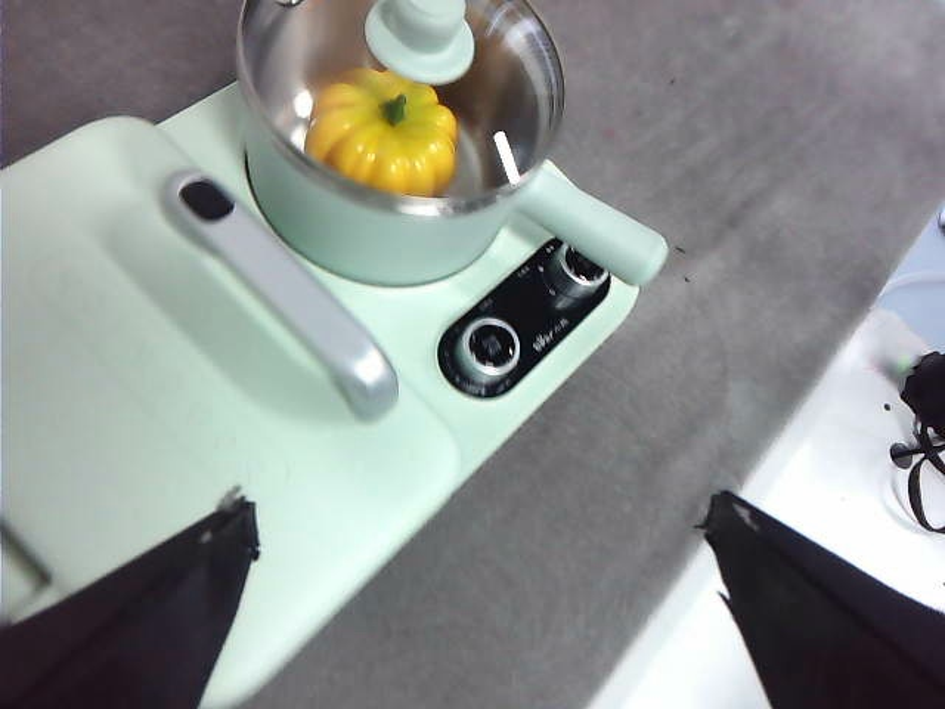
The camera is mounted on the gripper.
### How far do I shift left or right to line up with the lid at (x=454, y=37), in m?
Just about 0.014 m to the left.

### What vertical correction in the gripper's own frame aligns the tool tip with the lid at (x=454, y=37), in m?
Shift 0.098 m up.

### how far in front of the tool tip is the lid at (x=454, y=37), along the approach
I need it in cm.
Estimated 22.1 cm.

